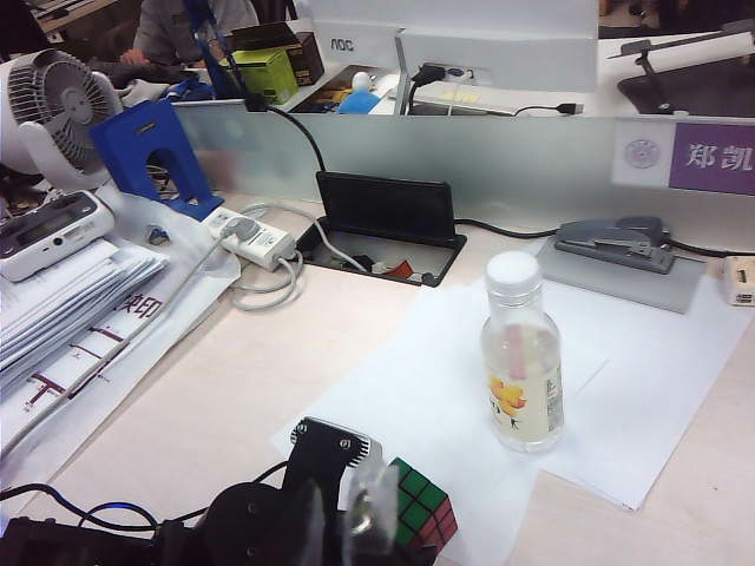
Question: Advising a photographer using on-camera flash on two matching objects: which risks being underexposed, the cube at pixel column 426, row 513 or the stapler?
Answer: the stapler

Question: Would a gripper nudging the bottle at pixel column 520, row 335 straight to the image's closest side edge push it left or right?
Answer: right

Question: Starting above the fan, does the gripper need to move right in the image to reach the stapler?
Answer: yes

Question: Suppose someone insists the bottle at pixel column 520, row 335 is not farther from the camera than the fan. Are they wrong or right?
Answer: right

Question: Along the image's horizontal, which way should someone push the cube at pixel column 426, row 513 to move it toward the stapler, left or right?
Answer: right

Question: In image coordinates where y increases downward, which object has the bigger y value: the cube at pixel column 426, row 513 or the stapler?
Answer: the cube

